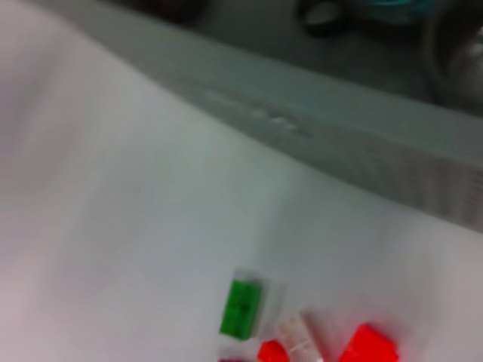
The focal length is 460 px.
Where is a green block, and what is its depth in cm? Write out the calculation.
Pixel: (245, 293)
Edges: (234, 337), (248, 281)
Size in the image = sqrt((248 - 234)^2 + (337 - 281)^2) = 58 px
Real size: about 3.2 cm
Depth = focal length * real size / size in the image = 460 * 3.2 / 58 = 25.4 cm
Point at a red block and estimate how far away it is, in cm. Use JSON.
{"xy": [367, 346], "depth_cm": 22.9}
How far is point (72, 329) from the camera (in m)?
0.309
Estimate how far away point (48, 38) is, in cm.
38.2
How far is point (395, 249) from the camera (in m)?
0.243
